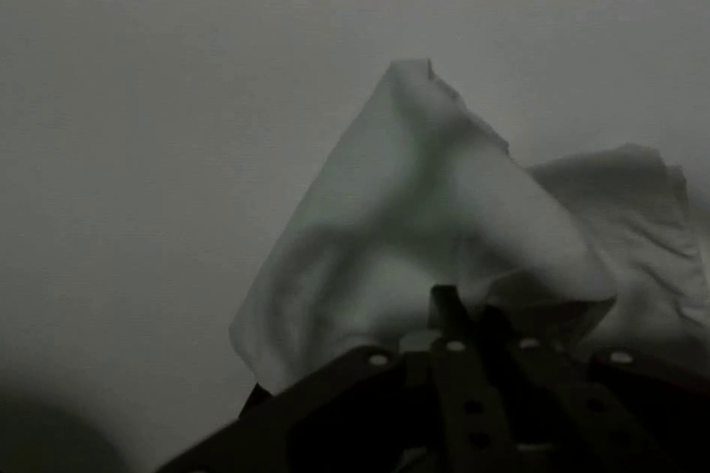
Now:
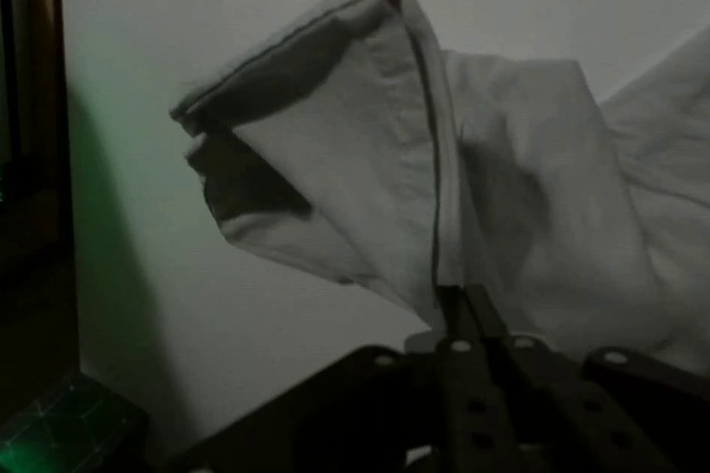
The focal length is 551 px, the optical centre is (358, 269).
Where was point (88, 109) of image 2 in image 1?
out of view
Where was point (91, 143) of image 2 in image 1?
out of view
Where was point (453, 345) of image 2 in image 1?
on the gripper
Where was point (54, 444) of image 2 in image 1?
out of view
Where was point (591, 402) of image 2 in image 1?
on the gripper
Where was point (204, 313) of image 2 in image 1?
out of view
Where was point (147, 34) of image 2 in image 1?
out of view
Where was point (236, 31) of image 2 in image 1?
out of view
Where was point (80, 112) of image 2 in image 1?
out of view
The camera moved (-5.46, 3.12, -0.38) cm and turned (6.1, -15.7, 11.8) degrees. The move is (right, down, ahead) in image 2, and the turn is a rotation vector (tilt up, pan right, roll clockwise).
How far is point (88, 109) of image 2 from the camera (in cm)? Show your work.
Match in image 1: out of view, so can't triangulate
Depth by eye ≈ 44.2 cm
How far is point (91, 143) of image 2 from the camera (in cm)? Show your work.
Match in image 1: out of view, so can't triangulate
Depth by eye ≈ 45.9 cm
